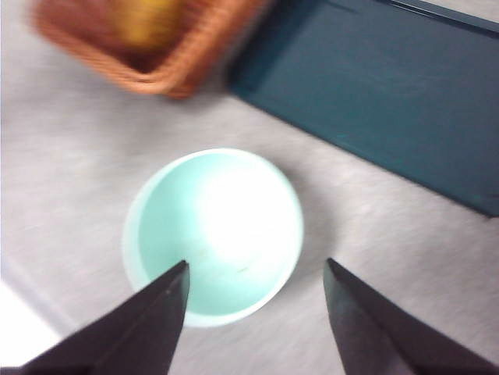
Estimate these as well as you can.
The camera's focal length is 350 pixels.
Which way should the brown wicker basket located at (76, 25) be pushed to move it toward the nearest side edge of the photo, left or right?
left
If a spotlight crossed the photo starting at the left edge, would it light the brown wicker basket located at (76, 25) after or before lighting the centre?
before
